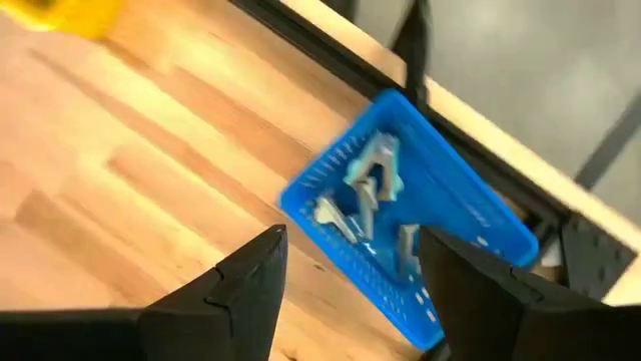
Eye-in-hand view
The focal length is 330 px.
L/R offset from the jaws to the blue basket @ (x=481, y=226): right by 12 cm
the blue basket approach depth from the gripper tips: 14 cm
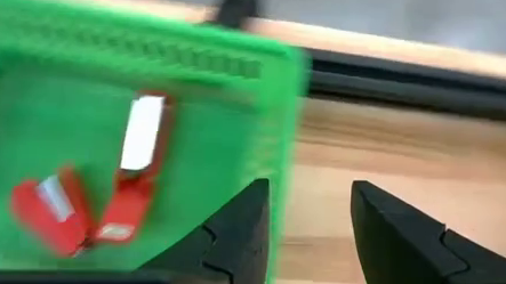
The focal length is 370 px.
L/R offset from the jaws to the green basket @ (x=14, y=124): left by 14 cm
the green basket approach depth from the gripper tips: 7 cm
